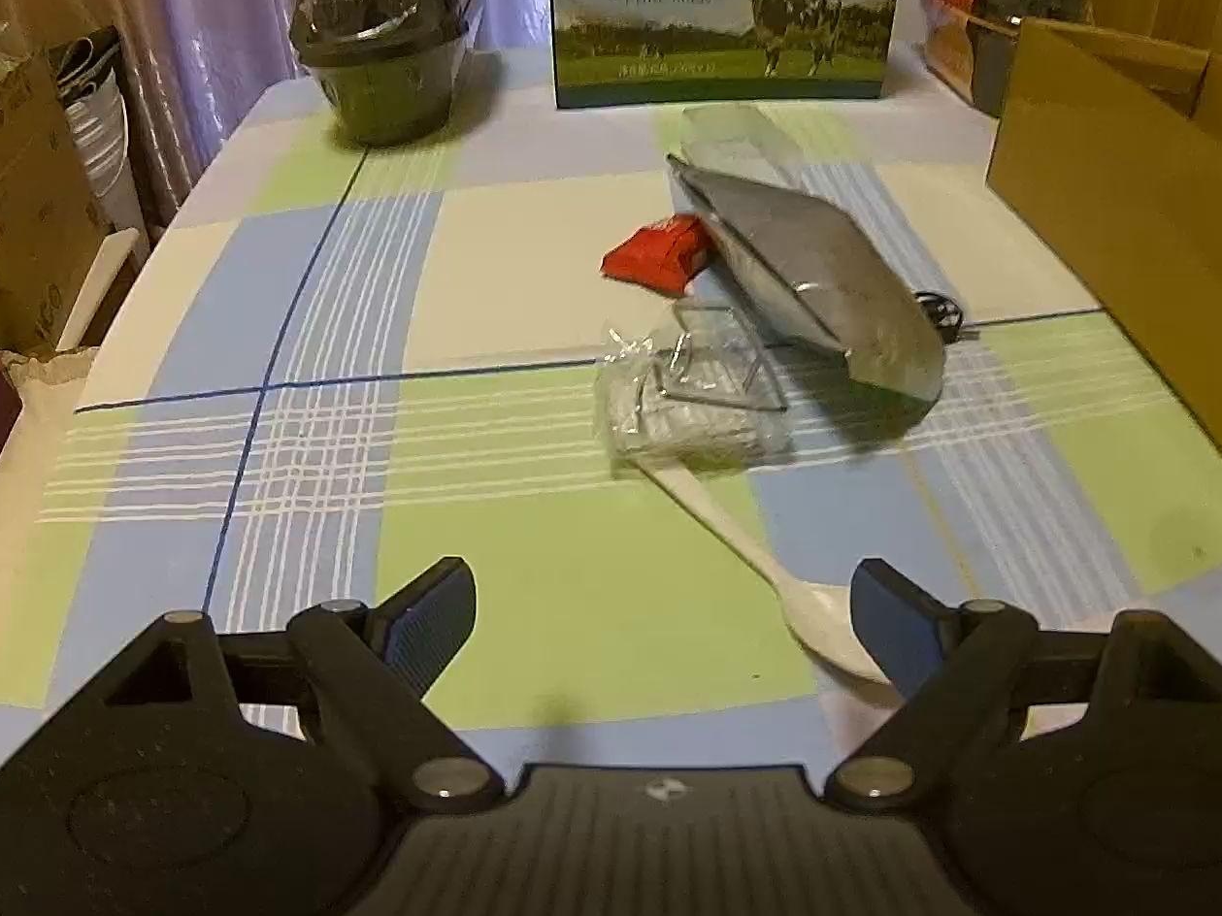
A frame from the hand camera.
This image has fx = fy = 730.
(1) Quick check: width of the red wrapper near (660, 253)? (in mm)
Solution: That'd be about 44 millimeters.
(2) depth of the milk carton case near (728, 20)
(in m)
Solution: It's roughly 0.493 meters from the lens.
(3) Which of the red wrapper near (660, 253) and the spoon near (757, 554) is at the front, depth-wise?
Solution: The spoon, it seems.
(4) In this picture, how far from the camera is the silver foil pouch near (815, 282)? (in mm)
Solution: It's 287 millimeters away.
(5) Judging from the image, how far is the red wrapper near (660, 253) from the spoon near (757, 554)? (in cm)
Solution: roughly 16.9 centimeters
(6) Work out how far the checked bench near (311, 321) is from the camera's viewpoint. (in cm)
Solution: It's about 34.7 centimeters away.
